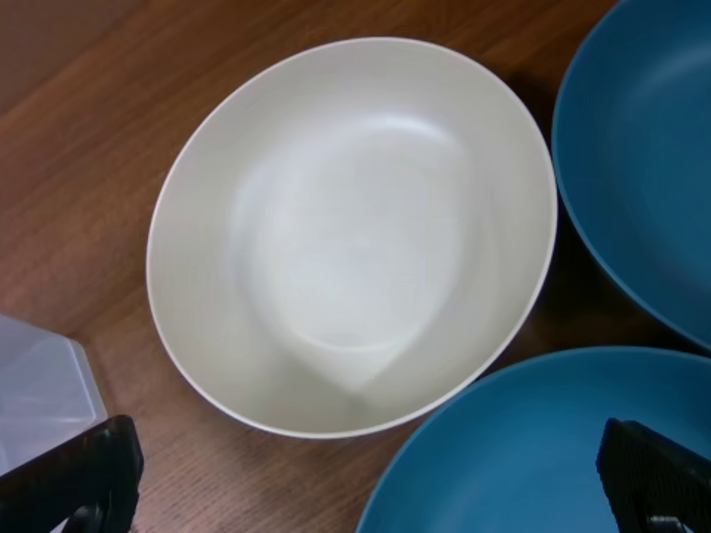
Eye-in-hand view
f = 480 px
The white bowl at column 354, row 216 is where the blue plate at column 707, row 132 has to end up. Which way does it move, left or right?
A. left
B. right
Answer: A. left
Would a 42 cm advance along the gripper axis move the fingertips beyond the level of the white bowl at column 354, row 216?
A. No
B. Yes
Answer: B. Yes
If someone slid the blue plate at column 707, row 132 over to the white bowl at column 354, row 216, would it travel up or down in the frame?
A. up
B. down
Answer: B. down
